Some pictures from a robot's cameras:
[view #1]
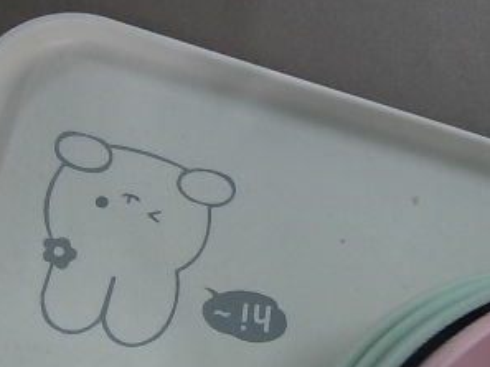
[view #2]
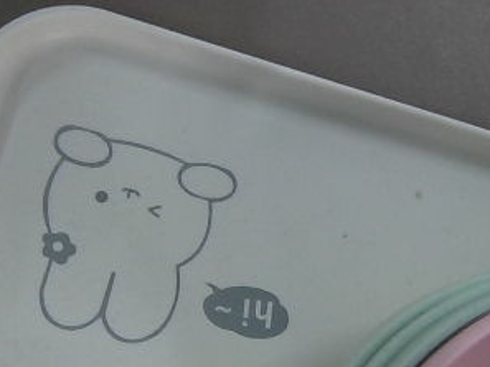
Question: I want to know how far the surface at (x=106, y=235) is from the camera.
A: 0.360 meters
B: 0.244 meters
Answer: B

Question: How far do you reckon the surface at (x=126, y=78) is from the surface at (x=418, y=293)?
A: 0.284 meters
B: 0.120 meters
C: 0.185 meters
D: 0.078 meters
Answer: B

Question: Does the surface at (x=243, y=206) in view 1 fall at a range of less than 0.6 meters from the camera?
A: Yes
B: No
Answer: A

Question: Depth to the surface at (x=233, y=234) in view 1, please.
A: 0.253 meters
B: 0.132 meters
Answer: A

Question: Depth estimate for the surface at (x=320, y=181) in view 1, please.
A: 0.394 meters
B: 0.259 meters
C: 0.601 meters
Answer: B

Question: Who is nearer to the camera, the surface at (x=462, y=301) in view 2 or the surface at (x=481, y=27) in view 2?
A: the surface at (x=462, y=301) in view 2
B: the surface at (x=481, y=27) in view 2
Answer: A

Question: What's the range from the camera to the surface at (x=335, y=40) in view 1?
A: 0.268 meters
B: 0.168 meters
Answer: A

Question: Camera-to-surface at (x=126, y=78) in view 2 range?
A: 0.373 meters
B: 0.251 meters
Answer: B

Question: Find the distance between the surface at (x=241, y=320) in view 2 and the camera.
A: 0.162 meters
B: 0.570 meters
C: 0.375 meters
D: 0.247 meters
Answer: D

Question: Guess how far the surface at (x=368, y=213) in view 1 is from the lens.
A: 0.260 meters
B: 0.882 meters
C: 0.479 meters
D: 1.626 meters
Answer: A

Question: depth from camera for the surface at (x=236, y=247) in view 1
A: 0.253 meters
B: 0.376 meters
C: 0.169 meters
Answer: A

